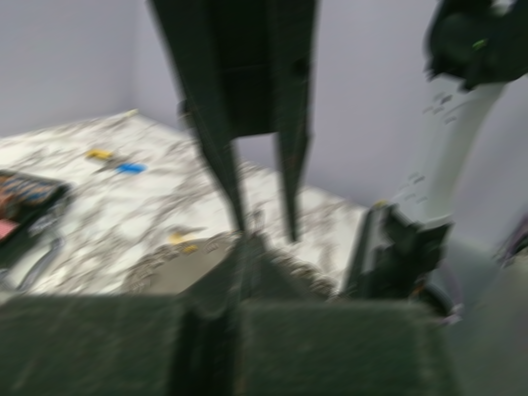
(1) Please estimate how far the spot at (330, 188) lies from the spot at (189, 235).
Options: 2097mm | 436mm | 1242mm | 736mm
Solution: 436mm
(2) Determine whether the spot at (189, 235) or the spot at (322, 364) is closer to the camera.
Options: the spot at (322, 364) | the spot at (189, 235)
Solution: the spot at (322, 364)
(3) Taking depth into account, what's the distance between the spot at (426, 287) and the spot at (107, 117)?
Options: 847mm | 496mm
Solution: 847mm
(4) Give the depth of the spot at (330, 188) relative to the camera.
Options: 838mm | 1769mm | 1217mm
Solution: 838mm
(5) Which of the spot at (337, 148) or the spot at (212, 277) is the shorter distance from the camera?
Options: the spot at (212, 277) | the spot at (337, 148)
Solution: the spot at (212, 277)
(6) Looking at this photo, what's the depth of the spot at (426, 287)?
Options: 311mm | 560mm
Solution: 560mm
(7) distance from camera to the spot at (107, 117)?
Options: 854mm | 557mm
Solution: 854mm
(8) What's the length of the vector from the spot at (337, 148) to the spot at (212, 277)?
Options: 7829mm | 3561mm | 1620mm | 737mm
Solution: 737mm
